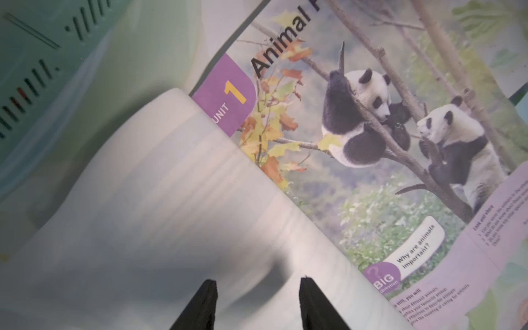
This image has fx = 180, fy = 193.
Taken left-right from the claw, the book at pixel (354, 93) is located 2.5 inches to the right.
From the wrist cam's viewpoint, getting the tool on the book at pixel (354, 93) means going up.
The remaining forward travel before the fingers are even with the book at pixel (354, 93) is 2.9 inches.
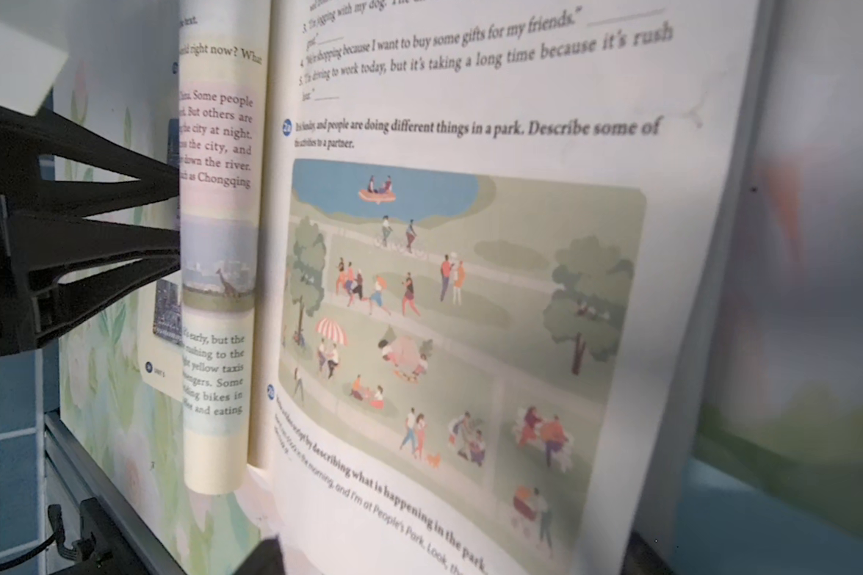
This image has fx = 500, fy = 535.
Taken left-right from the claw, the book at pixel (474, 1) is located 0.4 inches to the right.
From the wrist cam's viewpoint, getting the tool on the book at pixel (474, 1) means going up.
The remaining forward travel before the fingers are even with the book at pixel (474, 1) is 2.8 inches.
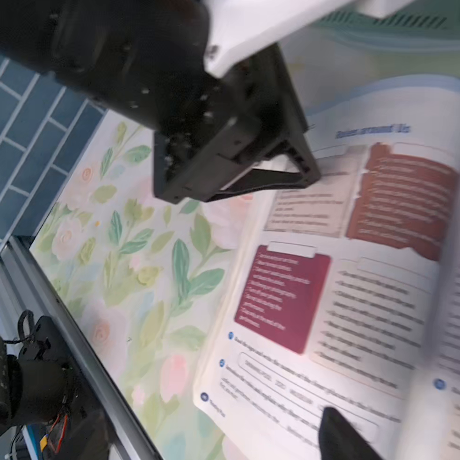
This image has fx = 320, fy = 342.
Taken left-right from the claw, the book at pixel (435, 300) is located 6.0 inches to the right.
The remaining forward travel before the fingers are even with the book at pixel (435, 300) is 4.1 inches.
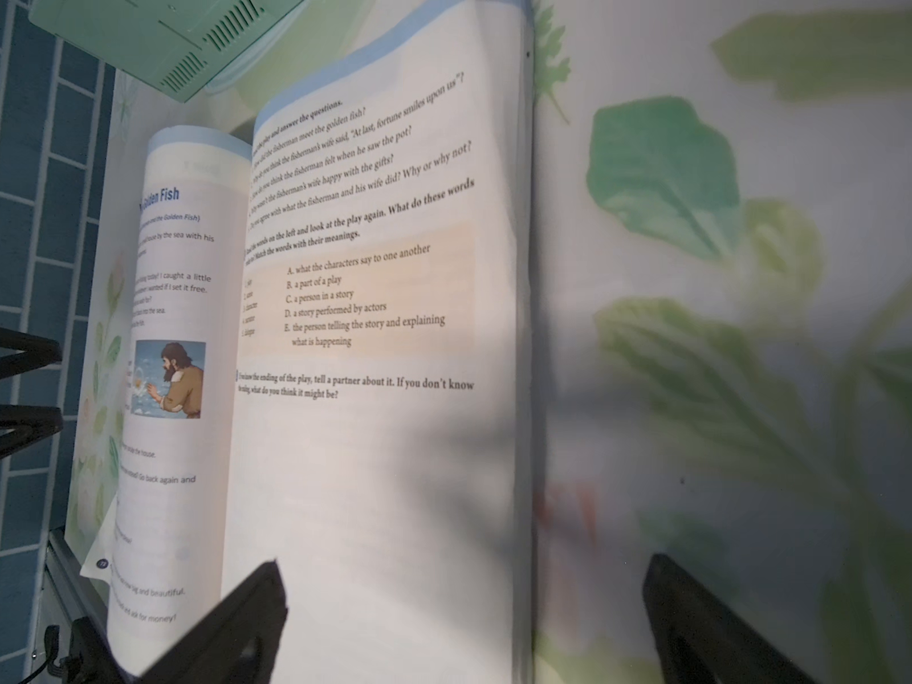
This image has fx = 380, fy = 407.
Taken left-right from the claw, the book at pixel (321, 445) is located 2.0 inches to the left.
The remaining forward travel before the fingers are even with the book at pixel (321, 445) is 2.2 inches.
